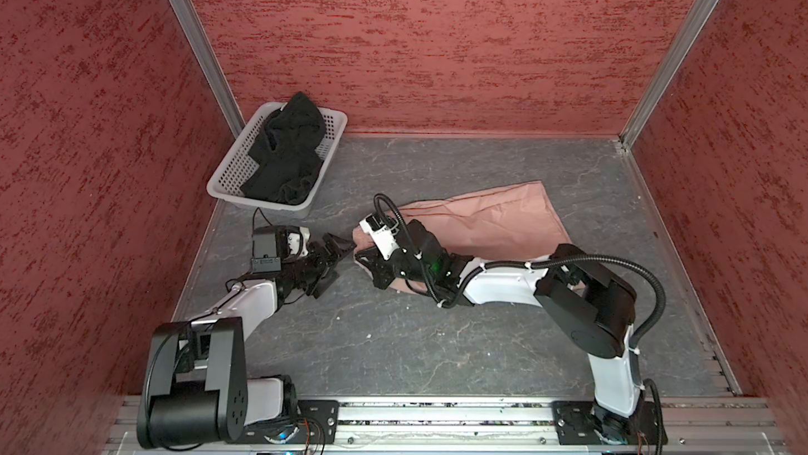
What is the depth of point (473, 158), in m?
1.191
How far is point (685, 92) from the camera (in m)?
1.024
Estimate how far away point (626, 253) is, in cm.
99.0
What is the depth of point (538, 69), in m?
1.077
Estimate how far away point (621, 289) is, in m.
0.531
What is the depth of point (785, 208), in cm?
74.3
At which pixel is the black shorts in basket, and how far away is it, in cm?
(293, 132), 110.8 cm
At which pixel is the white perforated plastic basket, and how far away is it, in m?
(334, 121), 1.163 m
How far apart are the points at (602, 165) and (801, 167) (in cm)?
48.7
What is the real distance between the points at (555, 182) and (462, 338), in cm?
52.1
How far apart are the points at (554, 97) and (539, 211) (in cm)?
34.1
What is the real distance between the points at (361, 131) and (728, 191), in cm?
95.2
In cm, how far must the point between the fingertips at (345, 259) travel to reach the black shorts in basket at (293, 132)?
40.5
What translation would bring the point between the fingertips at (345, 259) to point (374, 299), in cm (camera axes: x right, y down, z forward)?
6.4, 9.1, 0.2
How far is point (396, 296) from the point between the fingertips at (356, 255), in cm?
14.0
